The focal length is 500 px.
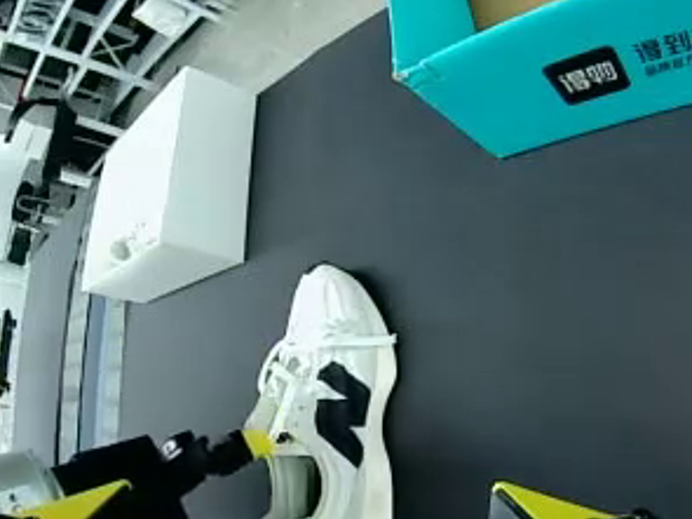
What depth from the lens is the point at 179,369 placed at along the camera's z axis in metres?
0.799

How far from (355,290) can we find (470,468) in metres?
0.210

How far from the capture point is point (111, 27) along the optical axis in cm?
378.1

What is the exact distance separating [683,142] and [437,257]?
25.9cm

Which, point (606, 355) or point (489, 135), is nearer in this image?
point (606, 355)

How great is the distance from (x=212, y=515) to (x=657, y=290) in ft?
2.138

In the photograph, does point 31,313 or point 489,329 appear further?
point 31,313

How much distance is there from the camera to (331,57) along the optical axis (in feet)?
2.251

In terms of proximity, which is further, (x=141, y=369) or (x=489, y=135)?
(x=141, y=369)

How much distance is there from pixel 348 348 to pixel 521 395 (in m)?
0.168

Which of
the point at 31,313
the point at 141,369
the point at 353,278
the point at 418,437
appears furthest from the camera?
the point at 31,313

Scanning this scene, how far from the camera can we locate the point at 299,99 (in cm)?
71.7

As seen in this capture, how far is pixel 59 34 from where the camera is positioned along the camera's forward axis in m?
3.608

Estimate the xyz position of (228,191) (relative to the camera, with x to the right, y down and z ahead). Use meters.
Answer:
(-0.174, -0.104, 0.719)

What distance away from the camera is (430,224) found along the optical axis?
0.492 m

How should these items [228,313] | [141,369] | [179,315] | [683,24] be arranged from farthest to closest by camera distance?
[141,369], [179,315], [228,313], [683,24]

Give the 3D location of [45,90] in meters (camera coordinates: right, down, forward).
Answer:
(-3.148, -1.907, 4.354)

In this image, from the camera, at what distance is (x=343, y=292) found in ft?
1.620

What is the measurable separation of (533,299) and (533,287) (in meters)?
0.010

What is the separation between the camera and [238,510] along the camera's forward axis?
60.3 cm

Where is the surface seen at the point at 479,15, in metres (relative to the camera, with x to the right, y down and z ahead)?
(0.151, -0.275, 0.490)

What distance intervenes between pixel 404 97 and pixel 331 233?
187mm

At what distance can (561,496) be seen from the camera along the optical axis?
33.0cm
